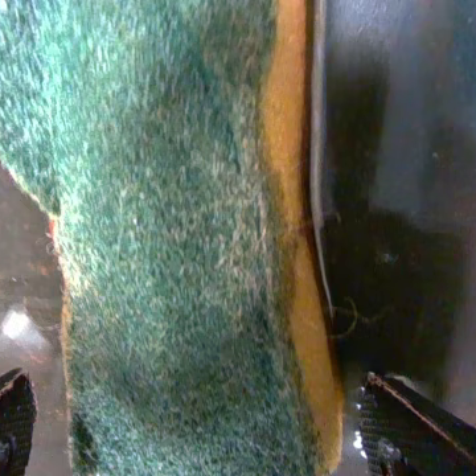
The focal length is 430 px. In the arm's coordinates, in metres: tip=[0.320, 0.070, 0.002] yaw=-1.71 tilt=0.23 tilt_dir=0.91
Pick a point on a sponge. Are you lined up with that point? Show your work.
Sponge: pixel (136, 94)
Where the gripper would land: (194, 393)
Error right in the picture: about -0.007 m
Error up in the picture: about 0.063 m
Picture right, in the arm's axes = (cos(yaw), sin(yaw)) = (cos(-1.71), sin(-1.71)) = (-0.139, -0.990)
Picture up, in the arm's axes = (-sin(yaw), cos(yaw)) = (0.990, -0.139)
Move = error right * picture right + error up * picture up = -0.007 * (-0.139, -0.990) + 0.063 * (0.990, -0.139) = (0.063, -0.002) m
Goal = tip + move = (0.320, 0.070) + (0.063, -0.002) = (0.383, 0.068) m
Length of the move = sqrt(0.063^2 + (-0.002)^2) = 0.063 m
Lined up (within 0.02 m)? 0.063 >= 0.02, so no
